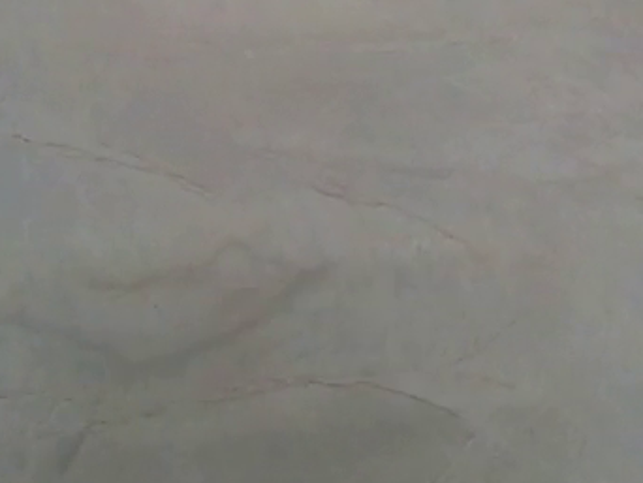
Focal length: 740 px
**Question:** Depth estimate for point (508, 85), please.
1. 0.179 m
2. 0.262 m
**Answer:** 2. 0.262 m

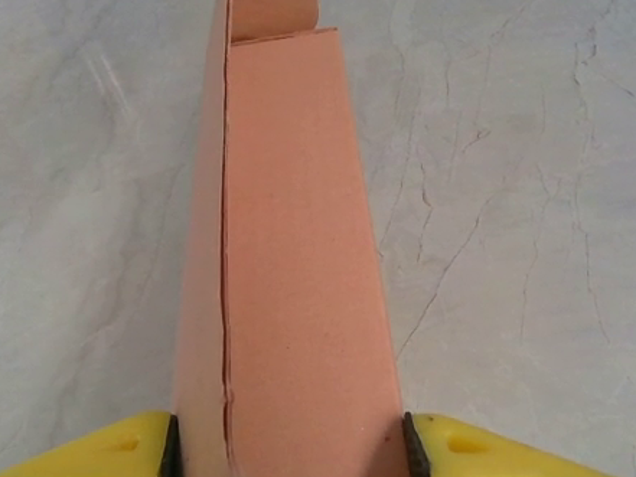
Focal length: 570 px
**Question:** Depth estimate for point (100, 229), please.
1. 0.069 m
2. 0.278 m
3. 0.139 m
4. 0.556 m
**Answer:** 2. 0.278 m

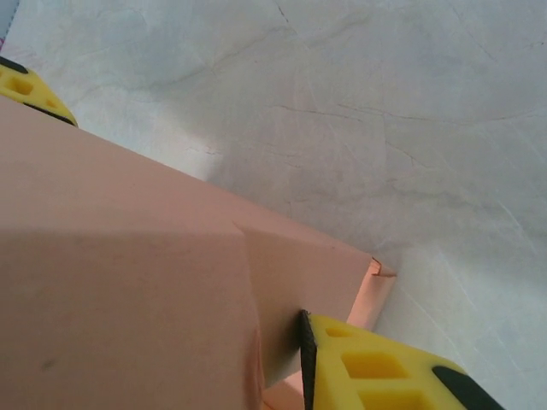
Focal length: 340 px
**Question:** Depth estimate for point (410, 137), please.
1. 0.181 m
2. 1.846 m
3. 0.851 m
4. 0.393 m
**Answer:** 1. 0.181 m

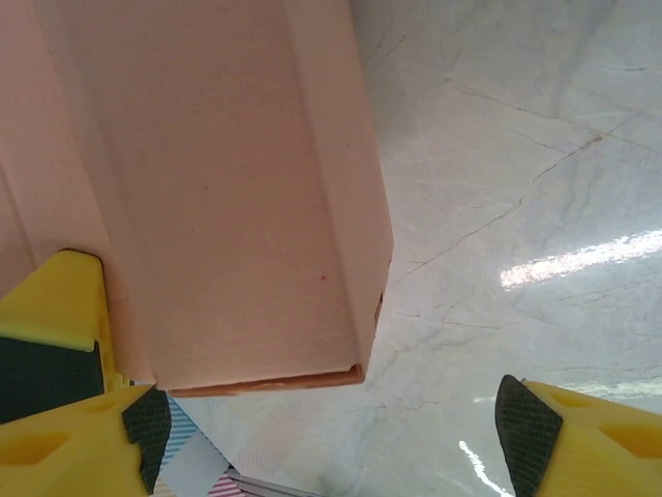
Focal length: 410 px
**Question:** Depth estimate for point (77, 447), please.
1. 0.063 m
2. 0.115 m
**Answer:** 1. 0.063 m

